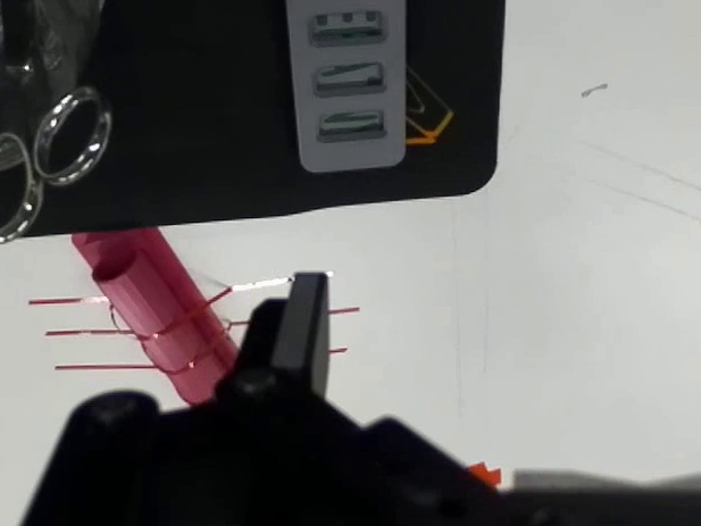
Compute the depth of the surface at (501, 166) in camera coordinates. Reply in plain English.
Relative to the camera, the surface at (501, 166) sits at a depth of 38.7cm.
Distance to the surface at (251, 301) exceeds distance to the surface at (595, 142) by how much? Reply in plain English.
Compared with the surface at (595, 142), the surface at (251, 301) is farther from the lens by 5.9cm.
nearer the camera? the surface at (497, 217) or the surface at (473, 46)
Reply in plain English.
Of the surface at (497, 217) and the surface at (473, 46), the one in front from the camera's view is the surface at (473, 46).
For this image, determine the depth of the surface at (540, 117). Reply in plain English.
The camera's distance to the surface at (540, 117) comes out to 36.9cm.
